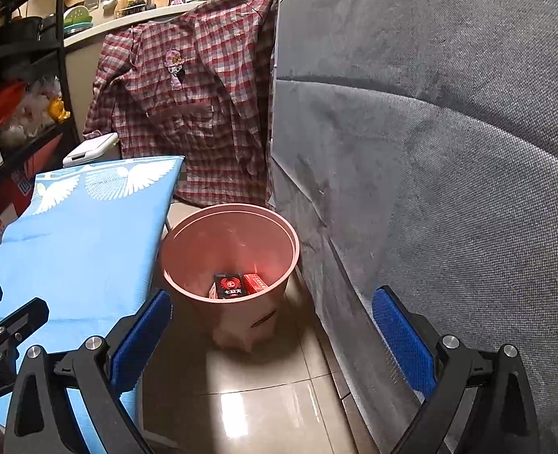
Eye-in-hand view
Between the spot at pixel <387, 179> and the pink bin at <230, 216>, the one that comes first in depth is the spot at pixel <387, 179>.
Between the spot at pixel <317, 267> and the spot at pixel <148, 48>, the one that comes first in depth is the spot at pixel <317, 267>.
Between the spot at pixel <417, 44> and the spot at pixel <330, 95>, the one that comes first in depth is the spot at pixel <417, 44>.
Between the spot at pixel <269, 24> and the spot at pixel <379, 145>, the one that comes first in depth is the spot at pixel <379, 145>.
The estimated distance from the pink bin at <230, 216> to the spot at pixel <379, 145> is 0.39 m.
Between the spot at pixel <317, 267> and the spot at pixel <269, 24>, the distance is 0.58 m.
